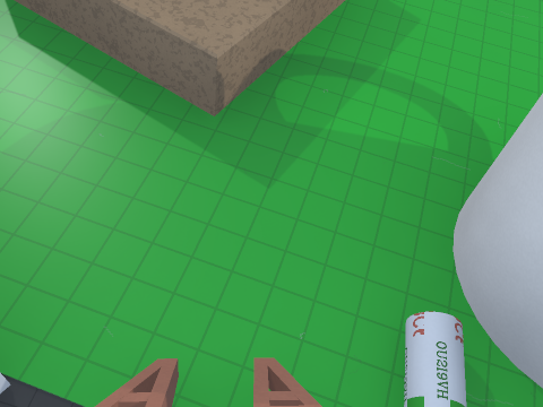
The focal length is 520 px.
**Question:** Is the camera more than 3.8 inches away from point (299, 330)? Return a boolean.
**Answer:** true

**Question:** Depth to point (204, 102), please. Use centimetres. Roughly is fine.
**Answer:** roughly 18 centimetres

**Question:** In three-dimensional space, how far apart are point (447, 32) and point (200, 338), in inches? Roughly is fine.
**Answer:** roughly 7 inches

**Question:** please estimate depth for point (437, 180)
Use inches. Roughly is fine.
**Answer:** roughly 7 inches

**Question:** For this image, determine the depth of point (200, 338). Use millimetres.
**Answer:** roughly 137 millimetres

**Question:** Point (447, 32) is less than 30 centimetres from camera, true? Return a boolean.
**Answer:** true

